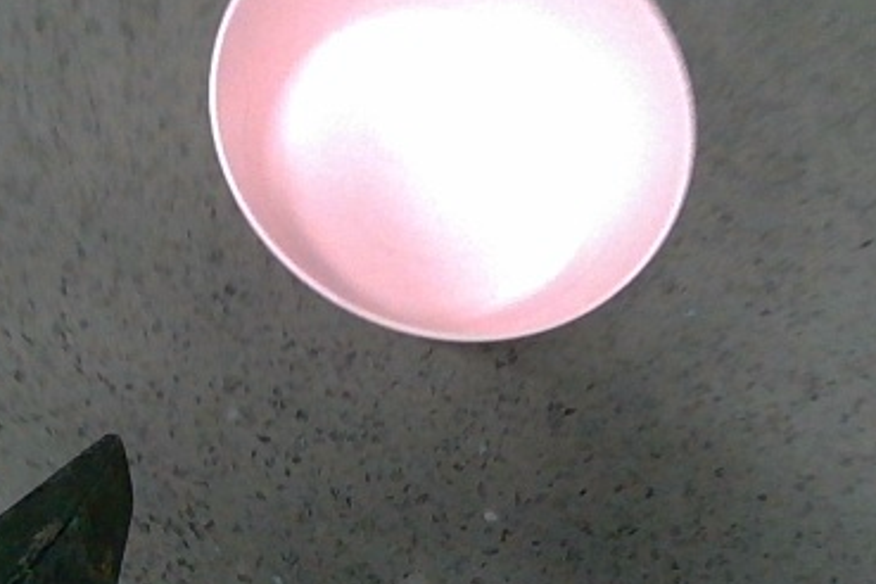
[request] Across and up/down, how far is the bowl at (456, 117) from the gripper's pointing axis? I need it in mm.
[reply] right by 1 millimeter / down by 34 millimeters
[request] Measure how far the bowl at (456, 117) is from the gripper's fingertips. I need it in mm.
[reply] 183 millimeters
